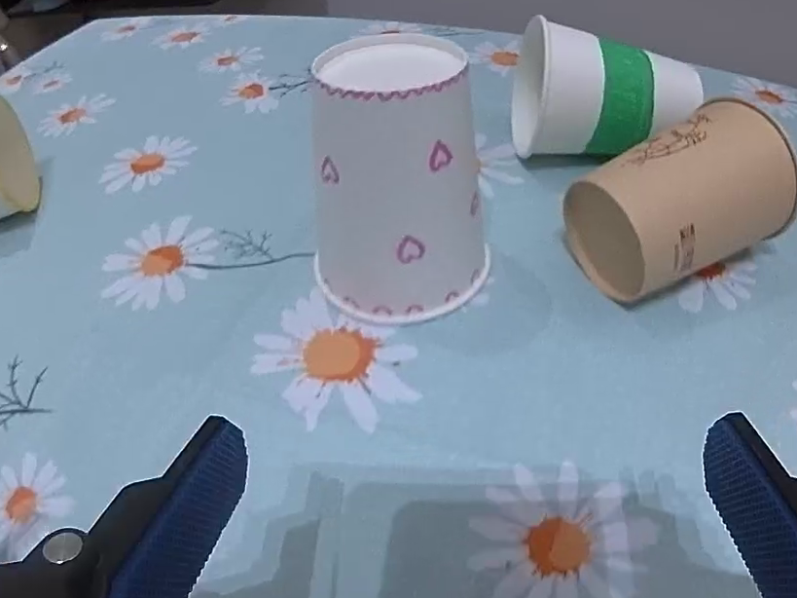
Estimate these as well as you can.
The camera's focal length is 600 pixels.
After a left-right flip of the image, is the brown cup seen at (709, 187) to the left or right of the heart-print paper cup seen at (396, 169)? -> left
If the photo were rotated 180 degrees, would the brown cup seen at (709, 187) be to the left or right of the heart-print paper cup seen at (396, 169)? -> left
